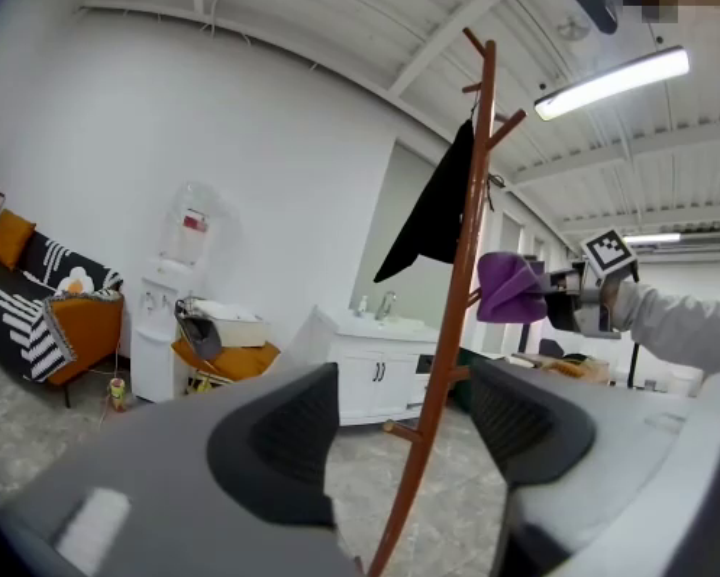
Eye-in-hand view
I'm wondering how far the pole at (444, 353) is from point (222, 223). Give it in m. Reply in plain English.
My estimate is 1.55 metres.

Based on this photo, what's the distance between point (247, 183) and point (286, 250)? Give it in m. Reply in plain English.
That's roughly 0.54 metres.

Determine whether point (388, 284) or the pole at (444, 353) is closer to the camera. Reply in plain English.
The pole at (444, 353) is closer.

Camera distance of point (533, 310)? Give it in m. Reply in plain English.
Close to 0.29 metres.

